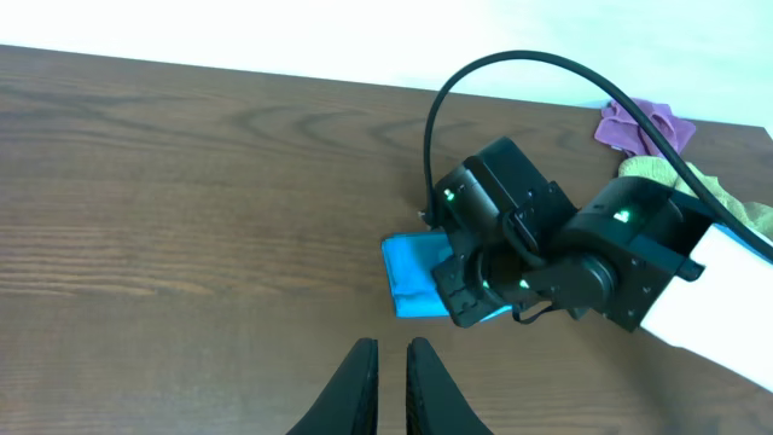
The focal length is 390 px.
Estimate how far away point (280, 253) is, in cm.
48.2
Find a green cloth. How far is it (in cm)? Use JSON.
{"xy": [647, 167], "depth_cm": 66.1}
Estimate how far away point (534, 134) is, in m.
0.681
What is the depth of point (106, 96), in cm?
53.0
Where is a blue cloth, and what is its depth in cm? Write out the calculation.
Pixel: (417, 251)
Opposite edges: (416, 234), (421, 317)
Apparent span = √((421 - 416)² + (317 - 234)²) = 83 px
Real span ≈ 10.5 cm
Depth = focal length × real span / apparent span = 390 × 10.5 / 83 = 49.3 cm
